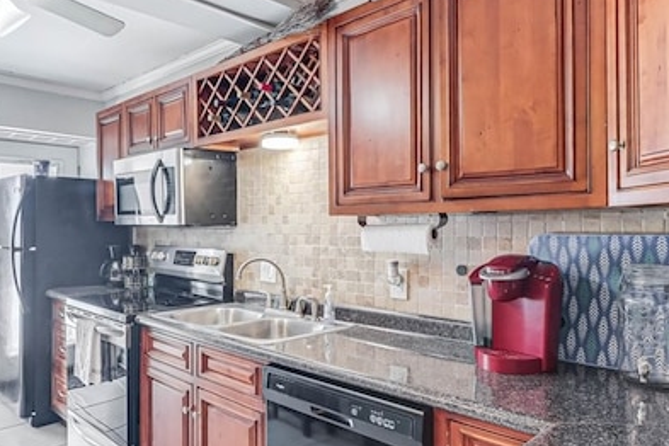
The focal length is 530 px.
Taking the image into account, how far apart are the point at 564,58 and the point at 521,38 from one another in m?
0.15

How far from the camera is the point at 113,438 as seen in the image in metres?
2.59

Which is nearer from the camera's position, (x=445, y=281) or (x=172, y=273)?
(x=445, y=281)

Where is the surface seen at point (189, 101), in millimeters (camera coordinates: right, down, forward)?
(-794, -661, 2850)

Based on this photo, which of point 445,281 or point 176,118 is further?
point 176,118

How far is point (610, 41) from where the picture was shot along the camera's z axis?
59.5 inches

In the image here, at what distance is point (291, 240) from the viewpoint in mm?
2806

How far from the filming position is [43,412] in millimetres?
3391

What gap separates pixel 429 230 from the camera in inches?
83.0

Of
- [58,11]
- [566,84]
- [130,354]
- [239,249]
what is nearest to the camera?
[566,84]

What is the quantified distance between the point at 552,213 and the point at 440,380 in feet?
2.42

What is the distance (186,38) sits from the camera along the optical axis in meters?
3.21

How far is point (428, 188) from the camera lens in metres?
1.88

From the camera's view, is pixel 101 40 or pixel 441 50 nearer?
pixel 441 50

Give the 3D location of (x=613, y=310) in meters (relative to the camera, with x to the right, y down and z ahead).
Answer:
(0.87, 0.28, 1.81)

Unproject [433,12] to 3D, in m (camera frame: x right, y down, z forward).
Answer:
(0.32, -0.69, 1.86)

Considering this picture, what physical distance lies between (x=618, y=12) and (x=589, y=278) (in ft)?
2.68

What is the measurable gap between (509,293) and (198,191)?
183 centimetres

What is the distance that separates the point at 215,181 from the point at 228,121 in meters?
0.46

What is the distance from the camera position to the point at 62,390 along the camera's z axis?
332cm

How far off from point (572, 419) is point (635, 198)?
58 cm

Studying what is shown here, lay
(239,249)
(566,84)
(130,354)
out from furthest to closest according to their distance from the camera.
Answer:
1. (239,249)
2. (130,354)
3. (566,84)

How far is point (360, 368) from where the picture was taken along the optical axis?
170cm
